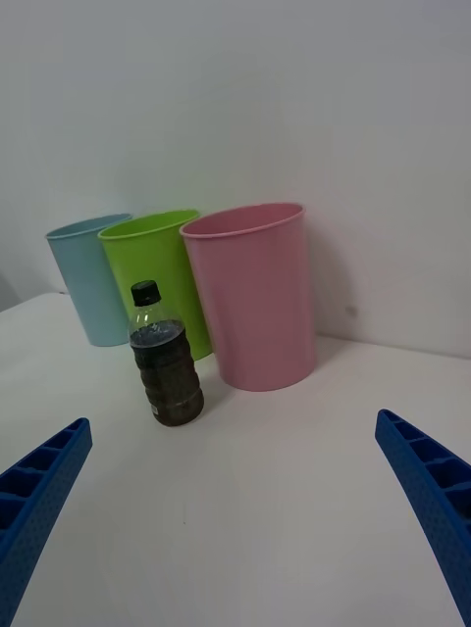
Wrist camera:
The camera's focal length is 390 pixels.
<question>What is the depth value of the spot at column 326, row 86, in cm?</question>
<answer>45.9 centimetres</answer>
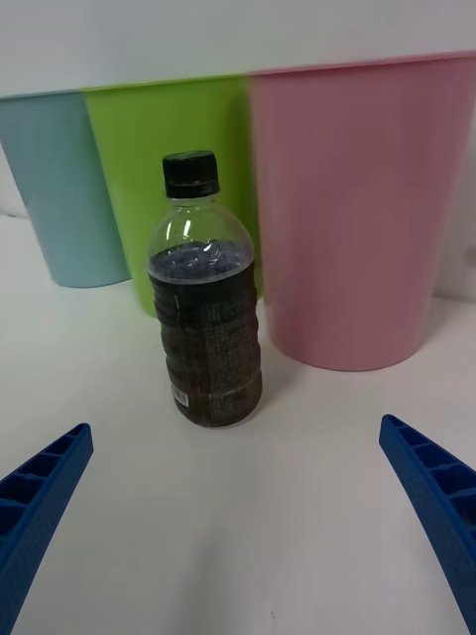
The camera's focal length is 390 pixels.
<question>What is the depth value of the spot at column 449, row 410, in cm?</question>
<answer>28.1 centimetres</answer>
